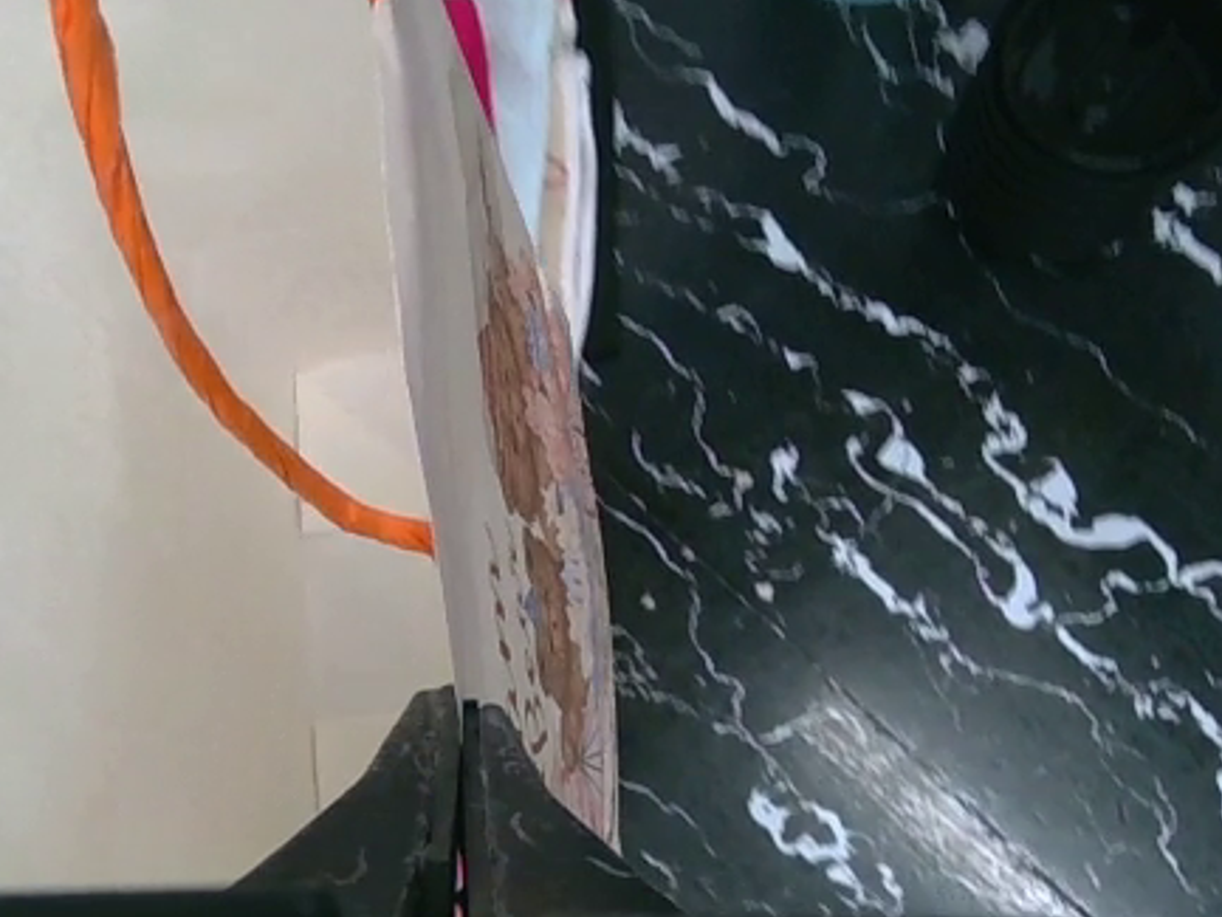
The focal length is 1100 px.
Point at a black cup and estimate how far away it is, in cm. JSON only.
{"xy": [1121, 66], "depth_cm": 39.8}
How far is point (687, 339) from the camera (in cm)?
49.0
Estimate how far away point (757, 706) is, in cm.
45.9
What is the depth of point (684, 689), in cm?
46.6
